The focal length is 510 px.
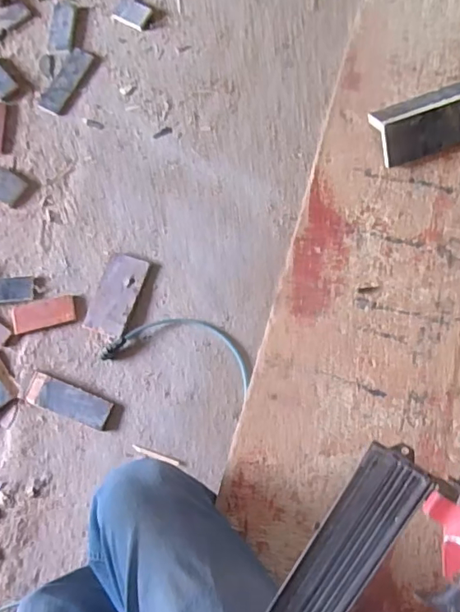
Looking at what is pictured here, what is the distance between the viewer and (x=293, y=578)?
32.1 centimetres

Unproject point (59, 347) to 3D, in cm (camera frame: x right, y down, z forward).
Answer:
(-42.7, 11.6, 132.9)

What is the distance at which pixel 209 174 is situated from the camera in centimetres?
140.7

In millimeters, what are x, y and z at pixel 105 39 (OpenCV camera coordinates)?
(-335, -722, 1580)

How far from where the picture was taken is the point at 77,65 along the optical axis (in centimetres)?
156.3

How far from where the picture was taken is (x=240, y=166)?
1394mm

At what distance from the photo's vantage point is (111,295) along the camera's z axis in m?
1.33

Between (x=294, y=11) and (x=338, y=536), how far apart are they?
1.52 meters

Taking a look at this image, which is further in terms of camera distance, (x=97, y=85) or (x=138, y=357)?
(x=97, y=85)

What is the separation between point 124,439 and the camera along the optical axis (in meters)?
1.23

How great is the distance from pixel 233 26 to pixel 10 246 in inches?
33.17

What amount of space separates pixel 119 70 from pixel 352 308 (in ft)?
4.05

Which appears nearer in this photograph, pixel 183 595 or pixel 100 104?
pixel 183 595

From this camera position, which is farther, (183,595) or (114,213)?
(114,213)

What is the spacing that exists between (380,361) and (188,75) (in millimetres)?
1201

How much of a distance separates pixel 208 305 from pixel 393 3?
76.0 centimetres

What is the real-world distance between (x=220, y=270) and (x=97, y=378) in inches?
16.05

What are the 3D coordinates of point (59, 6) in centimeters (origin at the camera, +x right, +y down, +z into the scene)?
(-46.9, -82.5, 163.1)

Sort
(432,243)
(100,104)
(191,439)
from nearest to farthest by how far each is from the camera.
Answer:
(432,243)
(191,439)
(100,104)

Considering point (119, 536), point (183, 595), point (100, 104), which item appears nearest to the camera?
point (183, 595)

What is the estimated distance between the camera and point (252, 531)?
1.685ft

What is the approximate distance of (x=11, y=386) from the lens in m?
1.31

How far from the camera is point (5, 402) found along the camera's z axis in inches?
50.99
